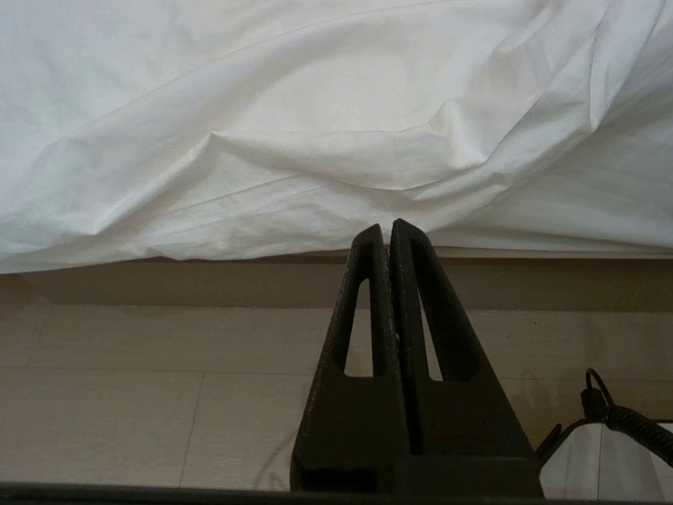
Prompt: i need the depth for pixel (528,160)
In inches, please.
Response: Its depth is about 10.7 inches.

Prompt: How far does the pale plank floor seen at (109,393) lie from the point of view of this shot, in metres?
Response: 0.741 metres or so.

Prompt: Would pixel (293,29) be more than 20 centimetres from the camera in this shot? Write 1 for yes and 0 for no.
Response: 1

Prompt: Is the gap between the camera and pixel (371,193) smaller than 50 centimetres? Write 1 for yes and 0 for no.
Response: 1

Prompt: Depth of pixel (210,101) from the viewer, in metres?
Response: The camera is 0.298 metres from pixel (210,101).

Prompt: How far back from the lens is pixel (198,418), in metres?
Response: Roughly 0.712 metres.

